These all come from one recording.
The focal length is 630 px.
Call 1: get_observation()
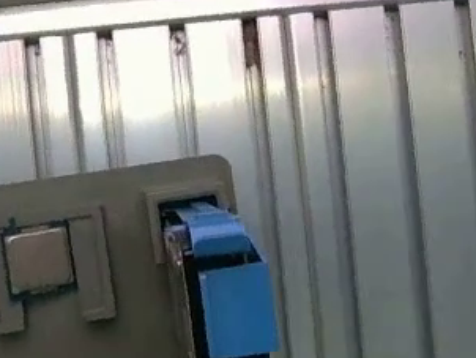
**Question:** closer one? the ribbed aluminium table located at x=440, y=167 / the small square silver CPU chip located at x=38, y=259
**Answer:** It's the small square silver CPU chip.

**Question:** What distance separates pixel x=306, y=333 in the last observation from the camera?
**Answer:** Pixel x=306, y=333 in the last observation sits about 35.4 centimeters away.

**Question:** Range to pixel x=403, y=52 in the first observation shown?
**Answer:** 36.3 centimeters, roughly.

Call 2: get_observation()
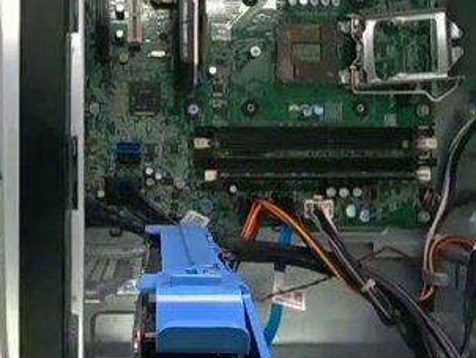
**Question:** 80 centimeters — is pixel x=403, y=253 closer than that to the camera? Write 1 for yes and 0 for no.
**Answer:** 1

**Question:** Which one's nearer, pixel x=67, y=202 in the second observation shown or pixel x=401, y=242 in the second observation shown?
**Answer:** I'd say pixel x=67, y=202 in the second observation shown.

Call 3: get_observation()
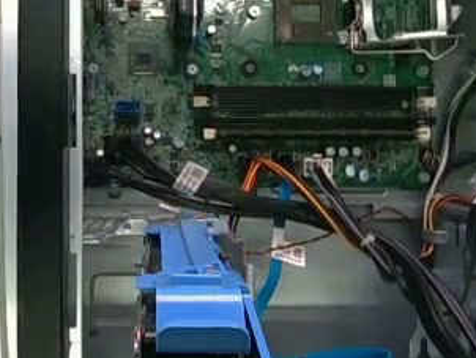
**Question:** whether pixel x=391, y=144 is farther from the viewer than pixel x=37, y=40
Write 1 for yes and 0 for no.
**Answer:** 1

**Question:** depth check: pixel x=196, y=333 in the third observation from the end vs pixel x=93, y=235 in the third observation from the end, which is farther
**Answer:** Pixel x=93, y=235 in the third observation from the end.

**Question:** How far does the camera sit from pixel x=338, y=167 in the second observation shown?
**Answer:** Close to 42.6 centimeters.

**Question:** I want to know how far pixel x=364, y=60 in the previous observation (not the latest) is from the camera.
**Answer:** Somewhere near 42.8 centimeters.

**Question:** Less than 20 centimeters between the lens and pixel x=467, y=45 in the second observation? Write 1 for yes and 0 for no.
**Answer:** 0

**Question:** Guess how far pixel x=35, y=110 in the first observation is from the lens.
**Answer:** 33.3 centimeters or so.

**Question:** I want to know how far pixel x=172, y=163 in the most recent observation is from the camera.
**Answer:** About 41.5 centimeters from the camera.

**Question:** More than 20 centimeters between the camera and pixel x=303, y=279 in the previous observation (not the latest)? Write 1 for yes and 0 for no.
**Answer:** 1

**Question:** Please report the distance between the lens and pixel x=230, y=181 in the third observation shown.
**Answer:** Maybe 41.6 centimeters.

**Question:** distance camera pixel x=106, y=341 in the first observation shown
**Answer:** Somewhere near 32.6 centimeters.

